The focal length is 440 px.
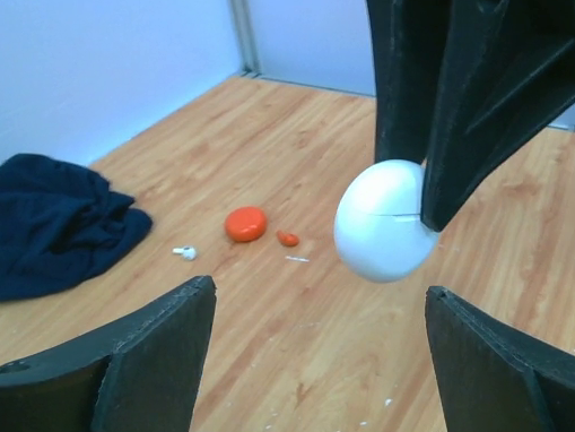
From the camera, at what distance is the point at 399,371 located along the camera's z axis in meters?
0.358

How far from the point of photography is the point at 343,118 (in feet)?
2.338

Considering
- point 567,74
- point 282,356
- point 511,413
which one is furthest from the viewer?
point 282,356

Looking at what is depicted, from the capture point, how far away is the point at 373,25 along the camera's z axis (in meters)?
0.166

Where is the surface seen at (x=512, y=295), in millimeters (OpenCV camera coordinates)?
(212, 75, 397)

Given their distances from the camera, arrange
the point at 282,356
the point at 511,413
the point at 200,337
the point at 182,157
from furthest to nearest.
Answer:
1. the point at 182,157
2. the point at 282,356
3. the point at 200,337
4. the point at 511,413

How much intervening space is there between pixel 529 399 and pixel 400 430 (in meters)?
0.288

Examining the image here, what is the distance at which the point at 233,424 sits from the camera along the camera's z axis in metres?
0.346

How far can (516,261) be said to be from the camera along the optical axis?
428 millimetres

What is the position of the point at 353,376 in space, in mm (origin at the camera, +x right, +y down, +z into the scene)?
(55, 134, 362)

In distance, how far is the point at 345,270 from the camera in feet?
1.494

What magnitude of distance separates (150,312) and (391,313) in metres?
0.328

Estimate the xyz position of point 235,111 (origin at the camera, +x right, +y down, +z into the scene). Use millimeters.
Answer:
(-89, -181, 785)

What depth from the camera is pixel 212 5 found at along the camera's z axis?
2.838 ft

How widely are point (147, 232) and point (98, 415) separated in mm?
489

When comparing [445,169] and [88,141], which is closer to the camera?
[445,169]

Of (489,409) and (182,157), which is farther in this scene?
(182,157)

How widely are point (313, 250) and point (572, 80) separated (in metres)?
0.350

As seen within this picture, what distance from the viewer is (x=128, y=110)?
2.545ft

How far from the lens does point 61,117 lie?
0.686 meters

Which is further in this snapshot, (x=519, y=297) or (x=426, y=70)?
(x=519, y=297)

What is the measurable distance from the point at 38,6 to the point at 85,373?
69.6 cm

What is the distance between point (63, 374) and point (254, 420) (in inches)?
12.18
